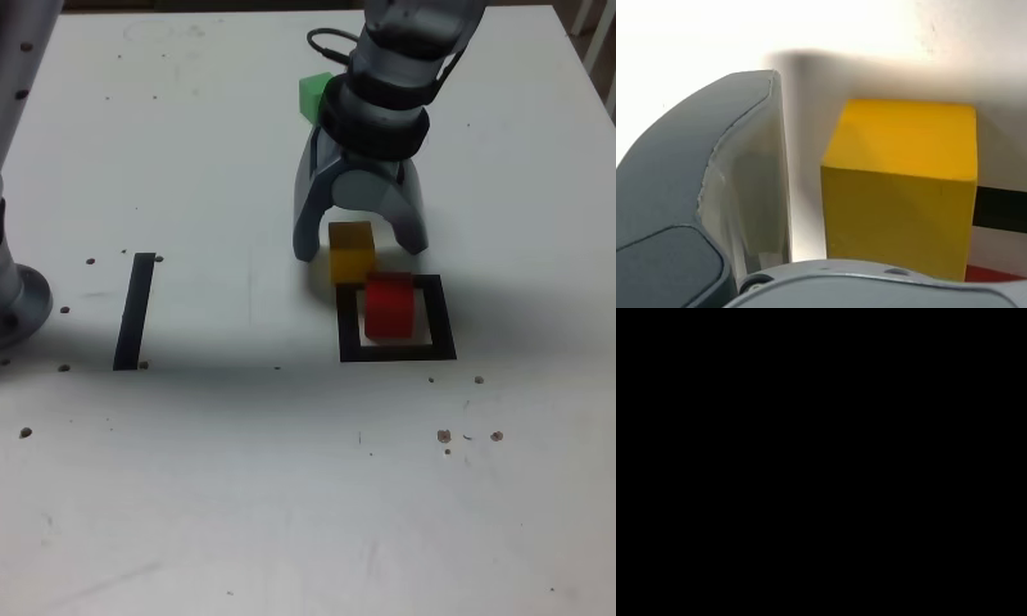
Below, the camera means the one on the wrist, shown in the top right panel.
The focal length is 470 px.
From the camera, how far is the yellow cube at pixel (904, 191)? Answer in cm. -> Approx. 12.7 cm.
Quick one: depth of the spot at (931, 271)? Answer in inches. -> Approx. 5.5 in.
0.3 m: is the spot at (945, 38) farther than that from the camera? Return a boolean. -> False
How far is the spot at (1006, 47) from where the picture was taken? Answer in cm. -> Approx. 13.9 cm.
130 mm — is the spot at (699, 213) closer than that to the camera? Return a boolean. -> True
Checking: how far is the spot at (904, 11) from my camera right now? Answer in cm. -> Approx. 14.0 cm.
